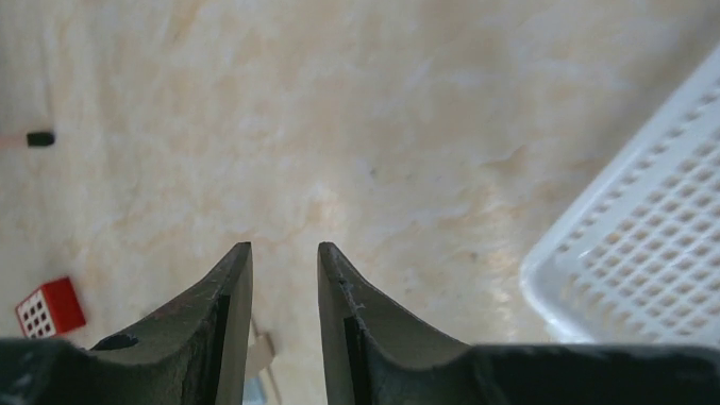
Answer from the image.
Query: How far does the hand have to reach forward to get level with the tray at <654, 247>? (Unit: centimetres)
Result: 4.3 cm
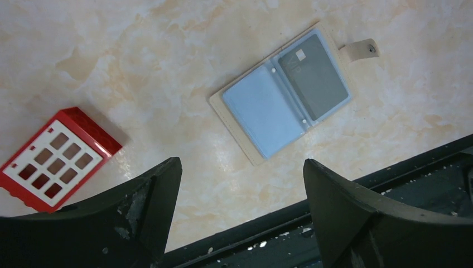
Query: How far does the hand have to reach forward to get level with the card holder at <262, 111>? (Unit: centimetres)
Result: 11.7 cm
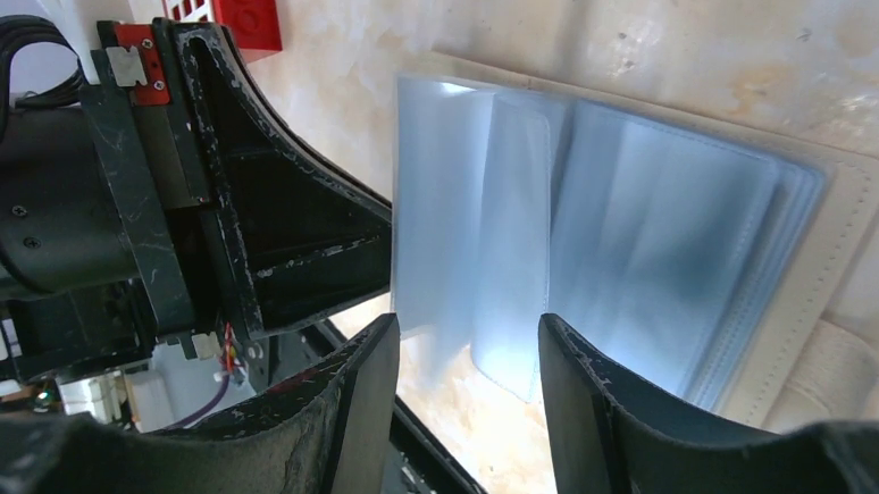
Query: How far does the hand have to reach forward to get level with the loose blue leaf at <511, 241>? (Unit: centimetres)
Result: 2.2 cm
